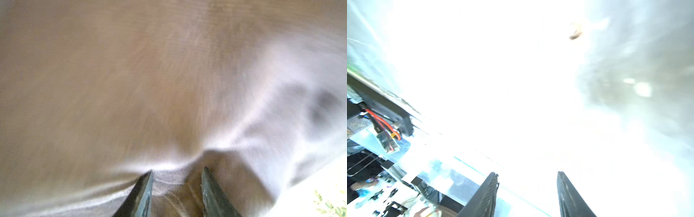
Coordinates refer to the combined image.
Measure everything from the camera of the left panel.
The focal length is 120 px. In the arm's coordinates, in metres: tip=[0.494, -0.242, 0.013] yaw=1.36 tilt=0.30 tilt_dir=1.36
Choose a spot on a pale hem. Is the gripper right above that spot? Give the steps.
Pale hem: at (166, 178)
Going straight down, the gripper lands at: (174, 174)
Error right in the picture ≈ -0.006 m
Error up in the picture ≈ -0.003 m
Picture right, in the arm's axes = (cos(yaw), sin(yaw)) = (cos(1.36), sin(1.36)) = (0.209, 0.978)
Picture up, in the arm's axes = (-sin(yaw), cos(yaw)) = (-0.978, 0.209)
Move = error right × picture right + error up × picture up = -0.006 × (0.209, 0.978) + (-0.003) × (-0.978, 0.209) = (0.002, -0.006) m
Target = tip + move = (0.494, -0.242) + (0.002, -0.006) = (0.496, -0.248) m
Distance to move = √(0.002² + (-0.006)²) = 0.006 m
Lined up (within 0.02 m)? 0.006 < 0.02, so yes
